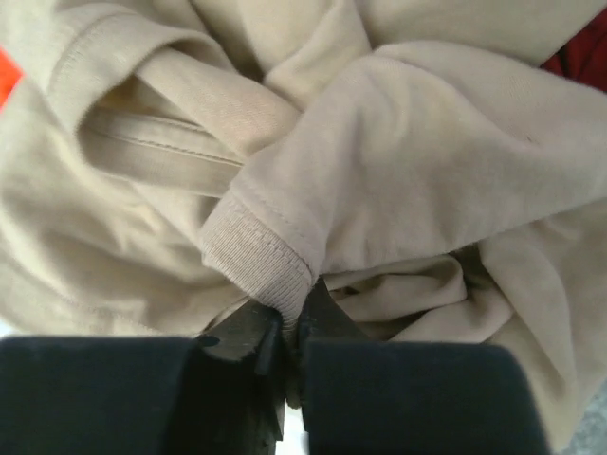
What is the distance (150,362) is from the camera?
1.28 inches

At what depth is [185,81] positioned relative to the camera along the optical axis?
11.6 centimetres

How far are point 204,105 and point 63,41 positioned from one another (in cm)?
4.4

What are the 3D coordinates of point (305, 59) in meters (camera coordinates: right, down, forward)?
(-0.002, -0.051, 0.114)

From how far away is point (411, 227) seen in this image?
119 millimetres

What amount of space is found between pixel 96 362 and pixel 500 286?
147 millimetres

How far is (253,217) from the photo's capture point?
0.332 ft

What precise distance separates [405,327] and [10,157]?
181 millimetres

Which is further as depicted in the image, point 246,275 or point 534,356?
point 534,356

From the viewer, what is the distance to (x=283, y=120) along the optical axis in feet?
0.397

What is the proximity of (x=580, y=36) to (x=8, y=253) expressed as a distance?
0.242m

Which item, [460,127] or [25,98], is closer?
[460,127]

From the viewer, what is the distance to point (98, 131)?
123 mm

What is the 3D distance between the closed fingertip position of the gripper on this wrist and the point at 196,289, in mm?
58

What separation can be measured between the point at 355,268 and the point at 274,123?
0.055m

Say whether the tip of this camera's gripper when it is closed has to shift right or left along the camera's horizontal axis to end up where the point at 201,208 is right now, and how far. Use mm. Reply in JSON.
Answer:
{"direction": "left", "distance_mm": 36}

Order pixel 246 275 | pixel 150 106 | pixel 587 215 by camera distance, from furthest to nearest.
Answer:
pixel 587 215, pixel 150 106, pixel 246 275

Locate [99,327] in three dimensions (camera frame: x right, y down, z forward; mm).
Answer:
(-92, 44, 160)

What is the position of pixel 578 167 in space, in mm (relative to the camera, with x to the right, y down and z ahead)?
(77, -17, 107)

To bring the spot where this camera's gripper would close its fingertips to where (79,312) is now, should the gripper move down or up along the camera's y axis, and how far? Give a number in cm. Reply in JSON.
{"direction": "down", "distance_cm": 1.9}

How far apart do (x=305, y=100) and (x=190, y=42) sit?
0.043 meters

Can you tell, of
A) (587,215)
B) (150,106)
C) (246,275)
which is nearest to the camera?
(246,275)

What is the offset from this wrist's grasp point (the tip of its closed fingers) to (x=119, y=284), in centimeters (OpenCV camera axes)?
(-8.1, 0.8, 1.7)

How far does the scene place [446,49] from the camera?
112mm

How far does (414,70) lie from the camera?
107 millimetres

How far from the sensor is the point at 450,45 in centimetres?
11.3

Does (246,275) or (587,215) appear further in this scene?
(587,215)
